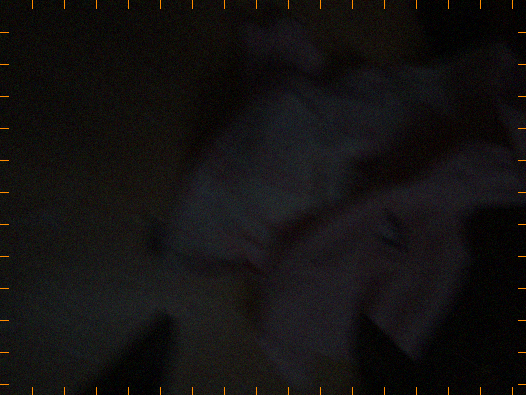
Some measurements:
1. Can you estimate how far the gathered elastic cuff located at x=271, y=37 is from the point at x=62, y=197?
It comes to 217 mm.
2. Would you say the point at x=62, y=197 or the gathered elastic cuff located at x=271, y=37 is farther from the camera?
The gathered elastic cuff located at x=271, y=37 is further.
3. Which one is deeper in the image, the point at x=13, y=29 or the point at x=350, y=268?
Looks like the point at x=350, y=268.
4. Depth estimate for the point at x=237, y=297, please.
253 mm or so.
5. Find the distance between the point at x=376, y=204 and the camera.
Around 232 mm.
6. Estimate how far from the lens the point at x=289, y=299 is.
About 217 mm.
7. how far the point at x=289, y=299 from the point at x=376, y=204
127 mm
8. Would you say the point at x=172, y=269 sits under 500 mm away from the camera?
yes
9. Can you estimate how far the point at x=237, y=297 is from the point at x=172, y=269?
roughly 89 mm
